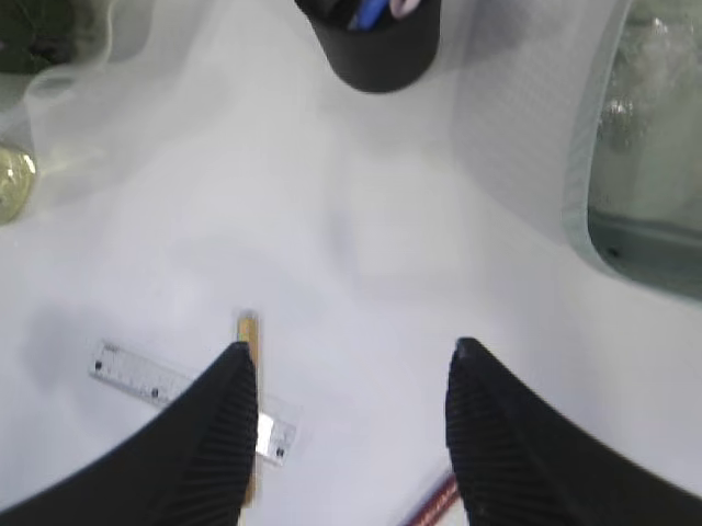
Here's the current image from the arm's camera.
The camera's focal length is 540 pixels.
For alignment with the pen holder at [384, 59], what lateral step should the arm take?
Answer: Close to 2.5 centimeters to the right.
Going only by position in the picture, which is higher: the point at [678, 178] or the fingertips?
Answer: In the picture, the point at [678, 178] appears higher than the fingertips.
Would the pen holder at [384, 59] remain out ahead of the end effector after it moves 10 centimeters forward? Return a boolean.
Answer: True
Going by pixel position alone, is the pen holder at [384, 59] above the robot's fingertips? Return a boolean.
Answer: True.
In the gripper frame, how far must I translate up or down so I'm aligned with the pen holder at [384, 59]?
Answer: Move the gripper 4.0 centimeters up.
